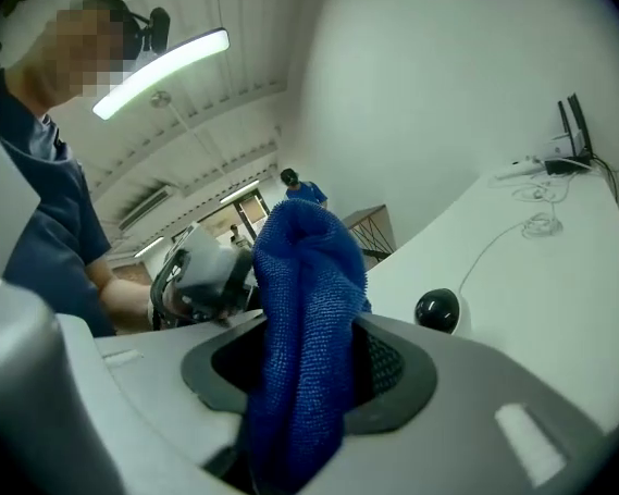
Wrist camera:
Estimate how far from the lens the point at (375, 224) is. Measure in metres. 1.664 metres
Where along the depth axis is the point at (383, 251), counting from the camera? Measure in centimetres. 185.2 centimetres
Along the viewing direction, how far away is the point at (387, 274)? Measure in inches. 16.9 inches
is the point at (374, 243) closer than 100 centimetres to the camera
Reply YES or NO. NO
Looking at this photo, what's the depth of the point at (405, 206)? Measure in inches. 48.1 inches
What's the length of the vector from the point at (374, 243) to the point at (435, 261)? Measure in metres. 1.627 metres
